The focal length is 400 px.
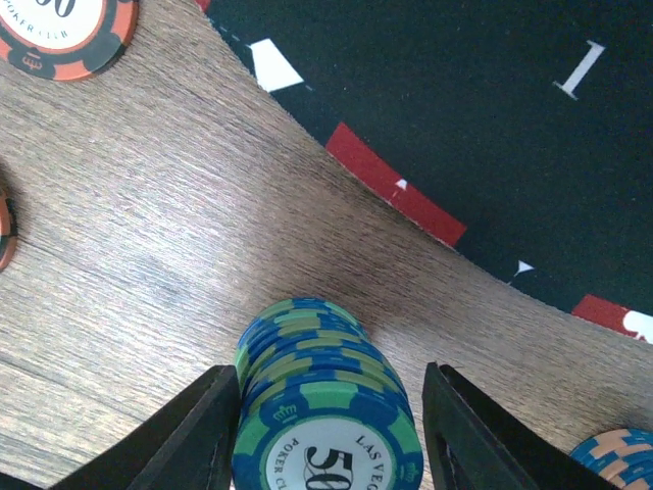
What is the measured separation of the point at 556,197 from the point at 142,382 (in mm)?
132

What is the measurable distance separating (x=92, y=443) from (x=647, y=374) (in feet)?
0.584

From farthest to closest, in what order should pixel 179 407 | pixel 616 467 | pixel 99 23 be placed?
pixel 616 467, pixel 99 23, pixel 179 407

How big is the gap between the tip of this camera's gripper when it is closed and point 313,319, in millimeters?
17

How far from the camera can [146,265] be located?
113 mm

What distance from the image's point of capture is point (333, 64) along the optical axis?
0.319ft

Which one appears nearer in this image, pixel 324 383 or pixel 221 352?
pixel 324 383

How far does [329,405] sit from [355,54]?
0.080 m

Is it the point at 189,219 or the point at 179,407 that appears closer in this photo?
the point at 179,407

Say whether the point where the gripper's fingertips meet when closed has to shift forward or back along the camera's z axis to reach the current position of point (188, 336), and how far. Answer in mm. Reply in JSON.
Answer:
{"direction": "forward", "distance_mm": 24}

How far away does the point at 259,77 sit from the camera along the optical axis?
0.098m

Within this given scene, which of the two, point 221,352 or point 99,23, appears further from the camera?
point 221,352

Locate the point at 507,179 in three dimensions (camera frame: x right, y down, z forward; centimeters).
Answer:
(4.8, -1.7, 10.5)

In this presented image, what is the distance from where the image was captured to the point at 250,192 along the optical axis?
108 millimetres

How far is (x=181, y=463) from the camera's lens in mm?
61

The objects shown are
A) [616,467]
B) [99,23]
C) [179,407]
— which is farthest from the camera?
[616,467]

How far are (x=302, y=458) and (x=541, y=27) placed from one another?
0.111 metres

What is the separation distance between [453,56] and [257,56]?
0.158 feet

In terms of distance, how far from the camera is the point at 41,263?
113 mm

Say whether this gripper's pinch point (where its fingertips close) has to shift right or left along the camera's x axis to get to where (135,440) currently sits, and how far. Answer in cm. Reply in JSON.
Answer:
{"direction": "left", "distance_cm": 3.0}

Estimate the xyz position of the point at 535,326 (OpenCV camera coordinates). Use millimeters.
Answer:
(63, 24, 119)

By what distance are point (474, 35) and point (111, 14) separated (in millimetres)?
88

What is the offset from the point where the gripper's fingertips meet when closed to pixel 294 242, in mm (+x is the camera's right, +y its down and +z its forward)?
(-10, -35, 16)

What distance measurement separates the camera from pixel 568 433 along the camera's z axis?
12.8 centimetres

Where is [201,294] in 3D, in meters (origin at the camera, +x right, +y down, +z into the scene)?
(-0.036, 0.014, 0.115)

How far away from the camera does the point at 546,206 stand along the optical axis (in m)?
0.106

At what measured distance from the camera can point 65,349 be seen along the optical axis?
120 mm
